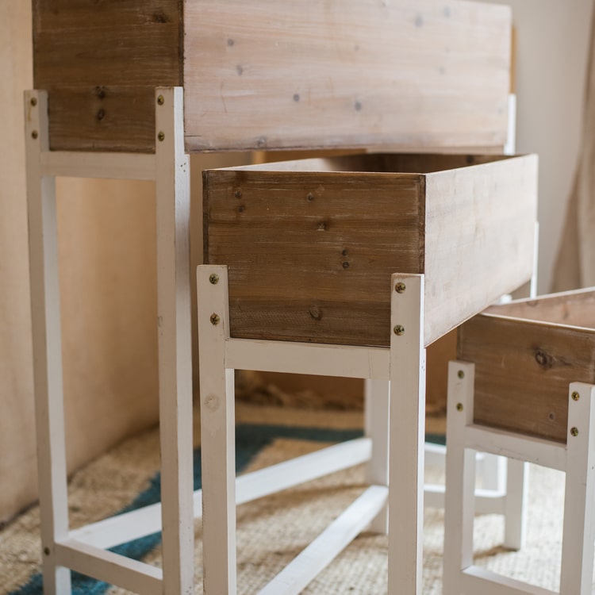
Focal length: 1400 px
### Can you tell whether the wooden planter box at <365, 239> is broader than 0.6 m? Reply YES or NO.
NO

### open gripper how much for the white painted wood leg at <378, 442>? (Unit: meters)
~0.04 m

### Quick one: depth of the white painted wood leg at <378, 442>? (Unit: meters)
~2.40 m

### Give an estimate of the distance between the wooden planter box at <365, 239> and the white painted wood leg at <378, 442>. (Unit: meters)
~0.80 m

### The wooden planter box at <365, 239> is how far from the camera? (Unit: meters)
~1.68 m

